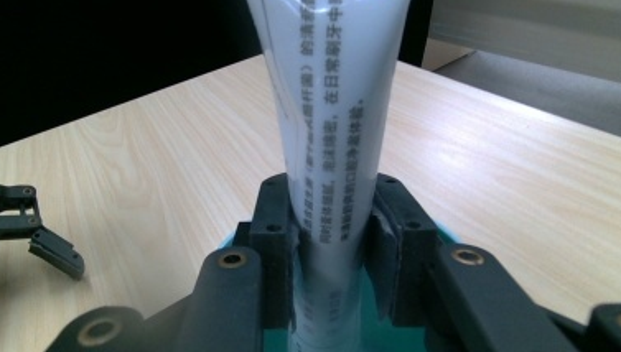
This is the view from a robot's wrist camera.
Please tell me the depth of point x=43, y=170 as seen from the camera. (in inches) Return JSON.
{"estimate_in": 14.4}
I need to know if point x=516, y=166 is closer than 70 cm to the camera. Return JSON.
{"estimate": true}
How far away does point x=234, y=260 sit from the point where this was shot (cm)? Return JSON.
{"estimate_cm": 7.0}
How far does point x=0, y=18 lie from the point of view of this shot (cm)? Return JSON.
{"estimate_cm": 57.1}
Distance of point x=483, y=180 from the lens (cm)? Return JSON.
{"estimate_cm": 28.0}
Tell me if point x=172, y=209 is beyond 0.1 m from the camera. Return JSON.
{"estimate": true}
